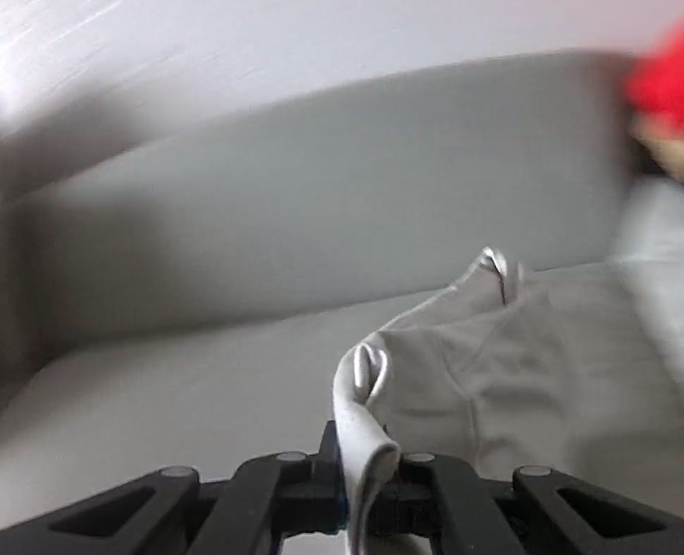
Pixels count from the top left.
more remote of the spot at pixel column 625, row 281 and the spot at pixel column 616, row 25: the spot at pixel column 616, row 25
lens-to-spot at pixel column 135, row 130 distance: 28.9 in
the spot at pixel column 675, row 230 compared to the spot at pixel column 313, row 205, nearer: the spot at pixel column 675, row 230
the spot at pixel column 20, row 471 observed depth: 17.6 in
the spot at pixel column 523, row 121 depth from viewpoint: 20.9 in
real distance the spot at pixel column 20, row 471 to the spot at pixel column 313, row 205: 17.3 in
